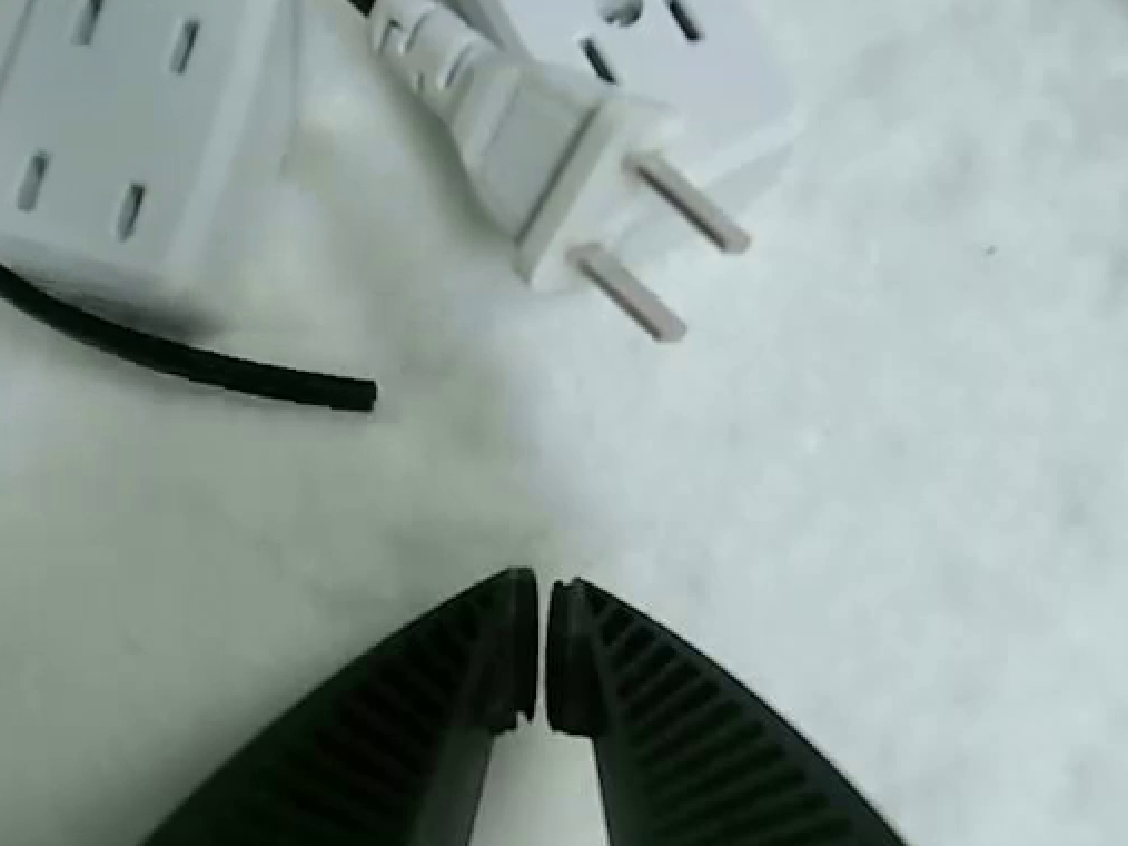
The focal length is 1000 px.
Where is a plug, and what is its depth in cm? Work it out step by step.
Location: (564, 152)
Opposite edges: (511, 236), (585, 74)
Span in the image = √((585 - 511)² + (236 - 74)²) = 178 px
Real span ≈ 2.1 cm
Depth = focal length × real span / span in the image = 1000 × 2.1 / 178 = 11.8 cm
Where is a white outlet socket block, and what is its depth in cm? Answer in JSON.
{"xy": [139, 130], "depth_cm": 12.0}
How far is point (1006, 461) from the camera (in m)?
0.137
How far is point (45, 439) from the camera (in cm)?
13.3
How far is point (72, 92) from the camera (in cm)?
12.0
